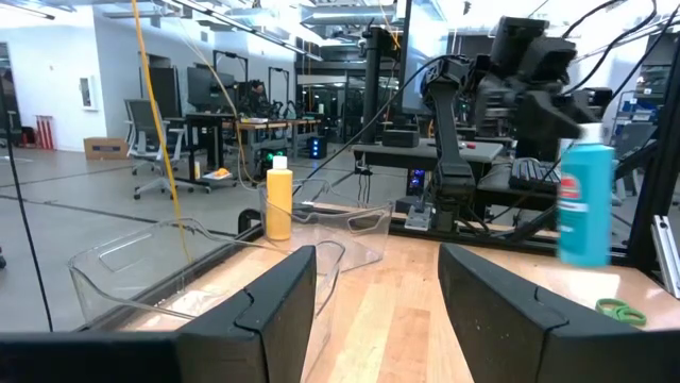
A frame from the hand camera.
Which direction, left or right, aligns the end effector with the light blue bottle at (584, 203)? right
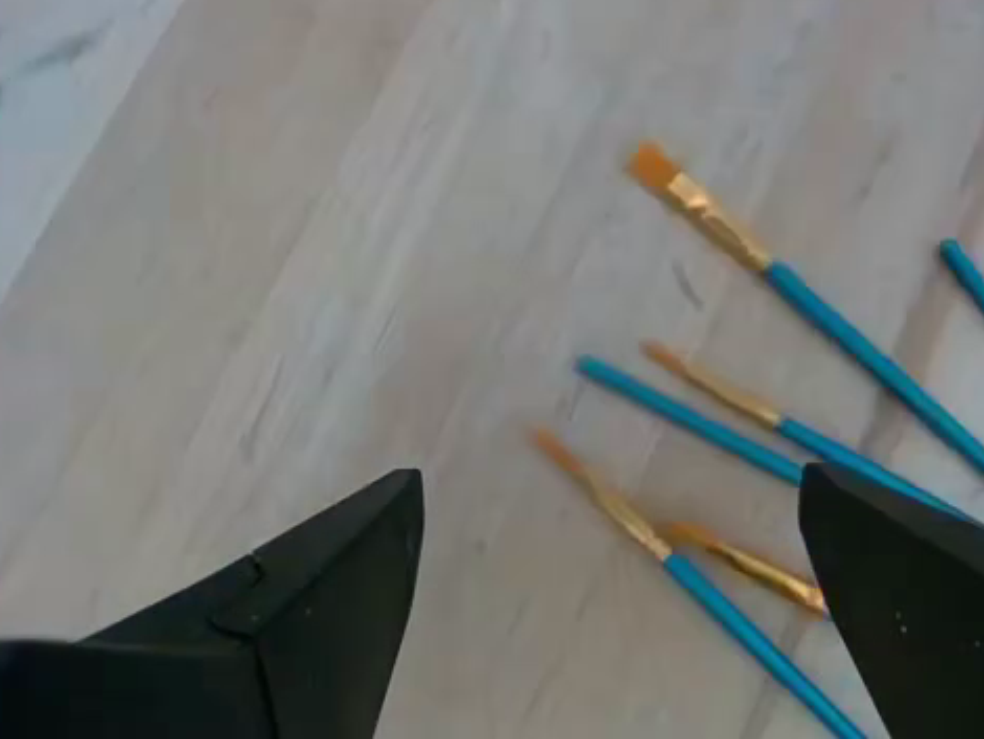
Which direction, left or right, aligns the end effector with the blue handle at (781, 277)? right
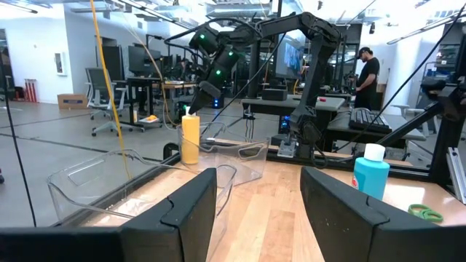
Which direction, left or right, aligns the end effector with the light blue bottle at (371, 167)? right
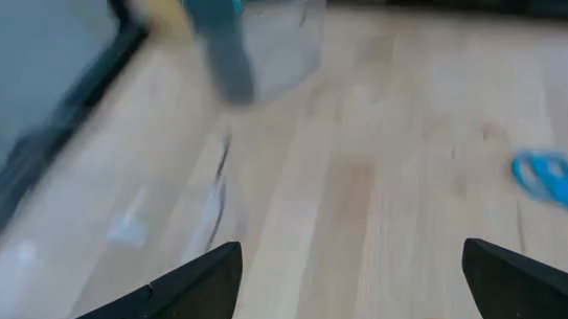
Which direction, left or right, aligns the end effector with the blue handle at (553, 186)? right
